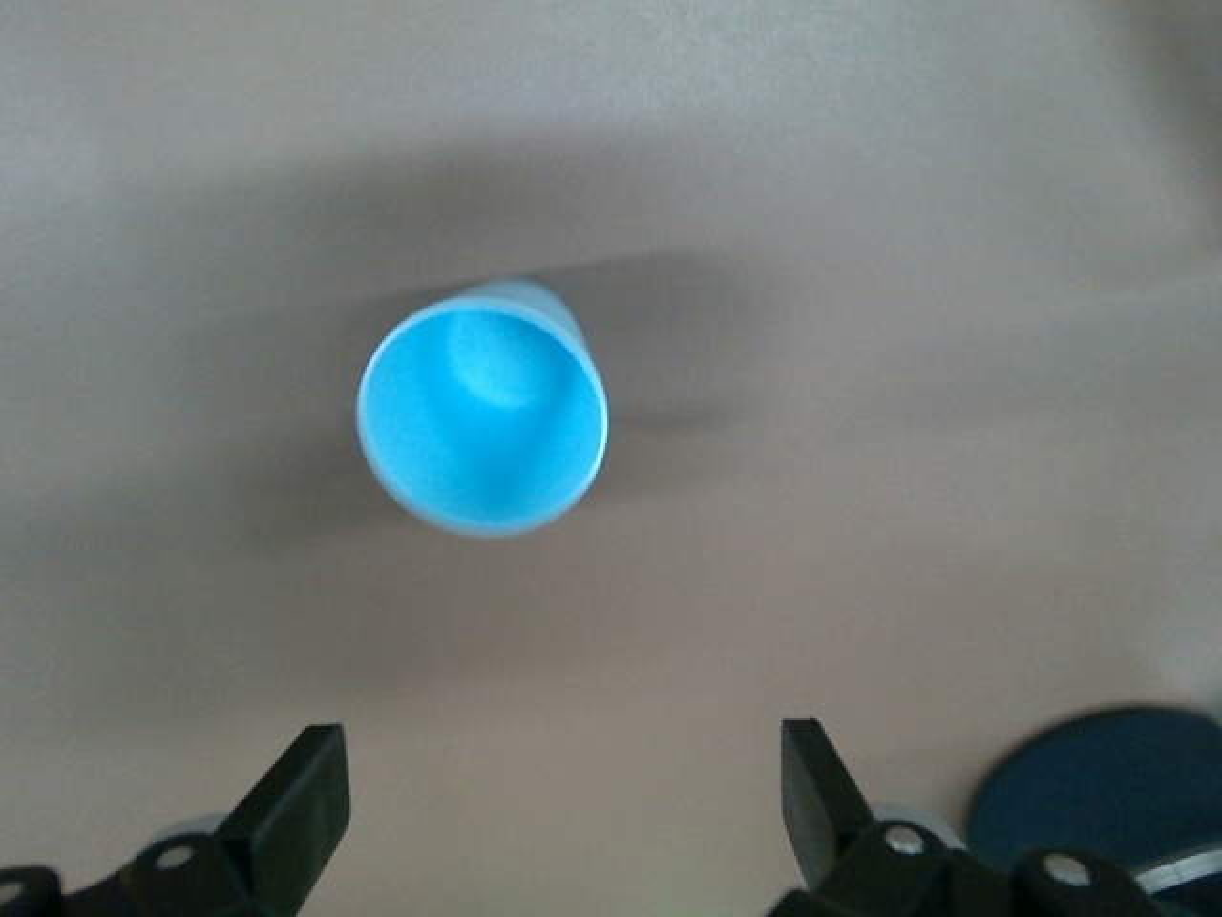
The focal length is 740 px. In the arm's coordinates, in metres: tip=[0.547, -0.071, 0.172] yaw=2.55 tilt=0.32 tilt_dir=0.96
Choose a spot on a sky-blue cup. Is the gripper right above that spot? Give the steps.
Sky-blue cup: pixel (482, 402)
Spot straight below the gripper: (588, 435)
Error right in the picture ~ -0.043 m
Error up in the picture ~ 0.018 m
Picture right, in the arm's axes = (cos(yaw), sin(yaw)) = (cos(2.55), sin(2.55)) = (-0.830, 0.558)
Picture up, in the arm's axes = (-sin(yaw), cos(yaw)) = (-0.558, -0.830)
Move = error right * picture right + error up * picture up = -0.043 * (-0.830, 0.558) + 0.018 * (-0.558, -0.830) = (0.026, -0.039) m
New position = tip + move = (0.547, -0.071) + (0.026, -0.039) = (0.573, -0.110) m
Distance to move = sqrt(0.026**2 + (-0.039)**2) = 0.047 m
Lined up (within 0.02 m)? 0.047 >= 0.02, so no
